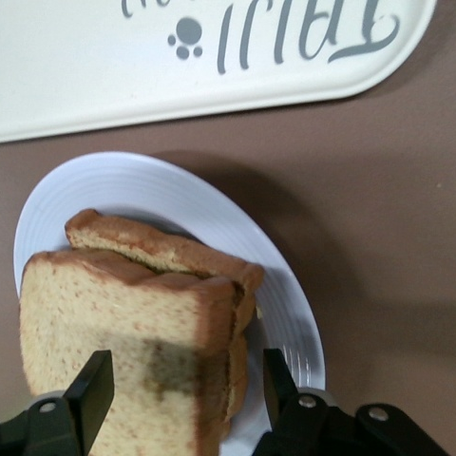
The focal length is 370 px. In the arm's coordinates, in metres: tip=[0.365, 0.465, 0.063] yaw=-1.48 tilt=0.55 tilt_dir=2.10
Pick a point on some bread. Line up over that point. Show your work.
Bread: pixel (88, 301)
Where the gripper would land: (187, 363)
Error right in the image: about -0.056 m
Error up in the image: about 0.018 m
Image right, in the arm's axes = (cos(yaw), sin(yaw)) = (cos(-1.48), sin(-1.48)) = (0.091, -0.996)
Image up, in the arm's axes = (-sin(yaw), cos(yaw)) = (0.996, 0.091)
Move = error right * image right + error up * image up = -0.056 * (0.091, -0.996) + 0.018 * (0.996, 0.091) = (0.013, 0.057) m
New position = tip + move = (0.365, 0.465) + (0.013, 0.057) = (0.378, 0.522) m
Distance to move = sqrt(0.013^2 + 0.057^2) = 0.058 m
Lined up before moving (within 0.02 m)? 0.058 >= 0.02, so no
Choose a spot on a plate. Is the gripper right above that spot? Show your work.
Plate: pixel (143, 187)
Where the gripper would land: (187, 363)
Error right in the image: about -0.043 m
Error up in the image: about 0.069 m
Image right, in the arm's axes = (cos(yaw), sin(yaw)) = (cos(-1.48), sin(-1.48)) = (0.091, -0.996)
Image up, in the arm's axes = (-sin(yaw), cos(yaw)) = (0.996, 0.091)
Move = error right * image right + error up * image up = -0.043 * (0.091, -0.996) + 0.069 * (0.996, 0.091) = (0.065, 0.049) m
New position = tip + move = (0.365, 0.465) + (0.065, 0.049) = (0.430, 0.514) m
Distance to move = sqrt(0.065^2 + 0.049^2) = 0.081 m
Lined up (within 0.02 m)? 0.081 >= 0.02, so no
